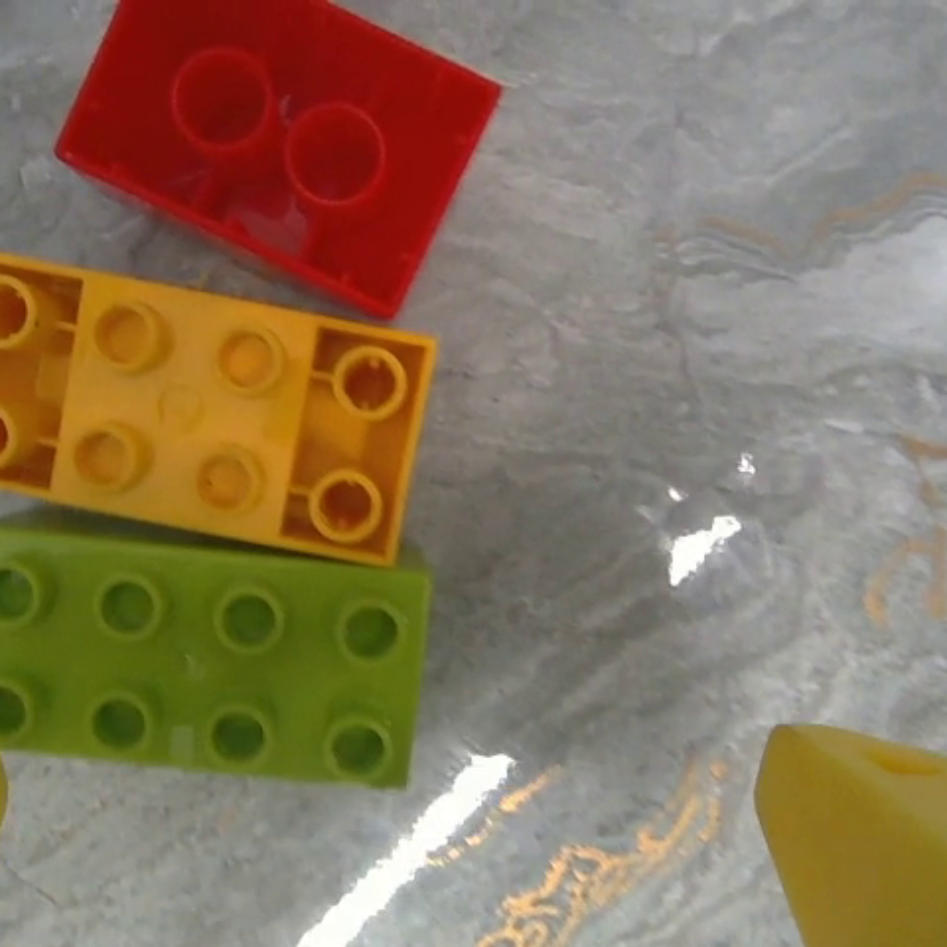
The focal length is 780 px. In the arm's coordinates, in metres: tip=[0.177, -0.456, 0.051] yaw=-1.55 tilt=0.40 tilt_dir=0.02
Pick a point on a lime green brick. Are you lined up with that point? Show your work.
Lime green brick: pixel (192, 644)
Going straight down, the gripper lands at: (377, 731)
Error right in the image ≈ -0.026 m
Error up in the image ≈ 0.011 m
Image right, in the arm's axes = (cos(yaw), sin(yaw)) = (cos(-1.55), sin(-1.55)) = (0.021, -1.000)
Image up, in the arm's axes = (-sin(yaw), cos(yaw)) = (1.000, 0.021)
Move = error right × image right + error up × image up = -0.026 × (0.021, -1.000) + 0.011 × (1.000, 0.021) = (0.010, 0.026) m
New position = tip + move = (0.177, -0.456) + (0.010, 0.026) = (0.187, -0.430) m
Length of the move = √(0.010² + 0.026²) = 0.028 m
Lined up (within 0.02 m)? 0.028 ≥ 0.02, so no
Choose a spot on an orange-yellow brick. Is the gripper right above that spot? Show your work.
Orange-yellow brick: pixel (190, 405)
Going straight down, the gripper lands at: (377, 731)
Error right in the image ≈ -0.025 m
Error up in the image ≈ 0.044 m
Image right, in the arm's axes = (cos(yaw), sin(yaw)) = (cos(-1.55), sin(-1.55)) = (0.021, -1.000)
Image up, in the arm's axes = (-sin(yaw), cos(yaw)) = (1.000, 0.021)
Move = error right × image right + error up × image up = -0.025 × (0.021, -1.000) + 0.044 × (1.000, 0.021) = (0.043, 0.026) m
New position = tip + move = (0.177, -0.456) + (0.043, 0.026) = (0.220, -0.430) m
Length of the move = √(0.043² + 0.026²) = 0.050 m
Lined up (within 0.02 m)? 0.050 ≥ 0.02, so no
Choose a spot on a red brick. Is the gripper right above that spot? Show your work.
Red brick: pixel (279, 148)
Going straight down, the gripper lands at: (377, 731)
Error right in the image ≈ -0.012 m
Error up in the image ≈ 0.076 m
Image right, in the arm's axes = (cos(yaw), sin(yaw)) = (cos(-1.55), sin(-1.55)) = (0.021, -1.000)
Image up, in the arm's axes = (-sin(yaw), cos(yaw)) = (1.000, 0.021)
Move = error right × image right + error up × image up = -0.012 × (0.021, -1.000) + 0.076 × (1.000, 0.021) = (0.076, 0.014) m
New position = tip + move = (0.177, -0.456) + (0.076, 0.014) = (0.253, -0.442) m
Length of the move = √(0.076² + 0.014²) = 0.077 m
Lined up (within 0.02 m)? 0.077 ≥ 0.02, so no
